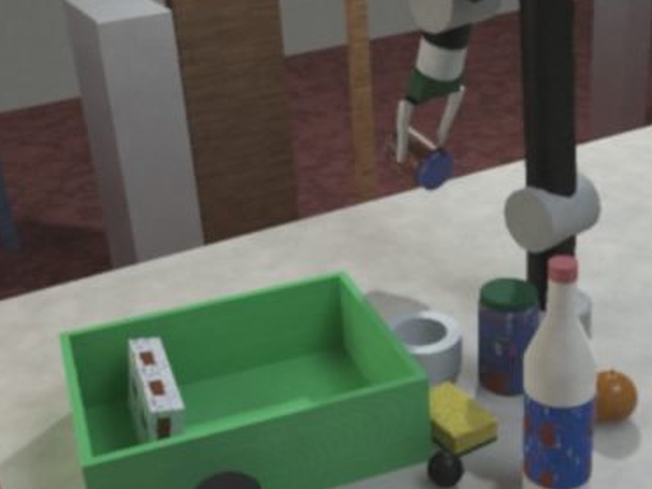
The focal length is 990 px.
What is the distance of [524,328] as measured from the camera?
1.27 metres

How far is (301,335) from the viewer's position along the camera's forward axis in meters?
1.42

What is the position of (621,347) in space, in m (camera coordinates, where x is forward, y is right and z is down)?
(1.403, 0.418, 0.146)

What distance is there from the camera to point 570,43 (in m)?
1.29

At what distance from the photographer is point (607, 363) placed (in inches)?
53.93

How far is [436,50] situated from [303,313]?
1.420 ft

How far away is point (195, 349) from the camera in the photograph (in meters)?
1.38

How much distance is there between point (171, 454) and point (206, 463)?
0.04m

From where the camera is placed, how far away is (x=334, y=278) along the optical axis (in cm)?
140.4

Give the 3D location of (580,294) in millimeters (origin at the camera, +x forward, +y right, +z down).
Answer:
(1475, 380, 75)

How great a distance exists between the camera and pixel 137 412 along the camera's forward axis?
4.179 ft

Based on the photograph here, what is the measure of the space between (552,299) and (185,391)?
0.58 metres

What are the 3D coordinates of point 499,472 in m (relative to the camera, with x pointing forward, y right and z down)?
(1.181, 0.207, 0.271)

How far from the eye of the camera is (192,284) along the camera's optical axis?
65.93 inches

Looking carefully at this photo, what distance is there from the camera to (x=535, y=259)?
4.638ft
